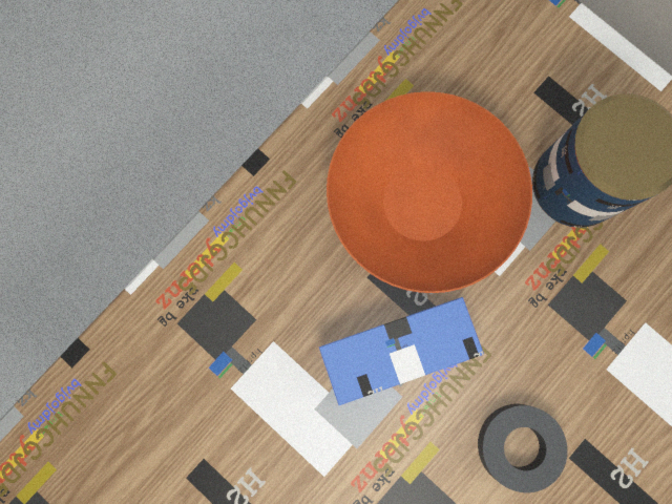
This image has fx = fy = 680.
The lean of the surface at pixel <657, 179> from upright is 89 deg.
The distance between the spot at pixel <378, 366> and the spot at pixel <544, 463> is 5.7 inches.
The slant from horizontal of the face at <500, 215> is 42 deg.
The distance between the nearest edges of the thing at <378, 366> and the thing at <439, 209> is 0.4 inches.
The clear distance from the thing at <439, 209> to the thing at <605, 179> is 0.5 inches.
